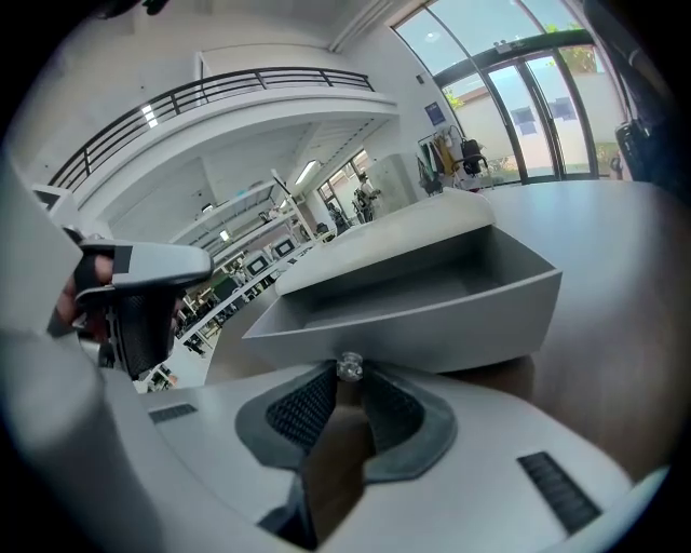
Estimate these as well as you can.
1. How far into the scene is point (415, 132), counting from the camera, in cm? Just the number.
279
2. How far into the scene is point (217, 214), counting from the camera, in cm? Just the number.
139
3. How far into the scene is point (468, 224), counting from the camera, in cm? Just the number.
10
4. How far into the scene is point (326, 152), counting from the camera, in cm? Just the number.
394
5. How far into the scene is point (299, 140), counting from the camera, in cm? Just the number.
265
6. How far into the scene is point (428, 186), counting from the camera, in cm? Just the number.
322
